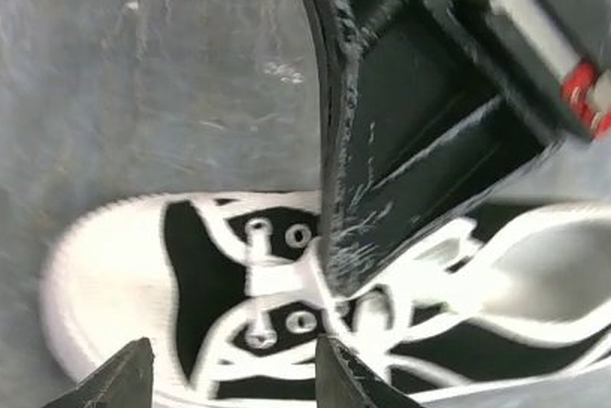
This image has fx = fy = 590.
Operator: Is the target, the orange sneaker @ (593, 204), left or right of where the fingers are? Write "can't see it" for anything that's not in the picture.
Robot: can't see it
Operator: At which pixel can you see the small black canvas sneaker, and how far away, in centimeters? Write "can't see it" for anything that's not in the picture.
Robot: (199, 271), 22 centimeters
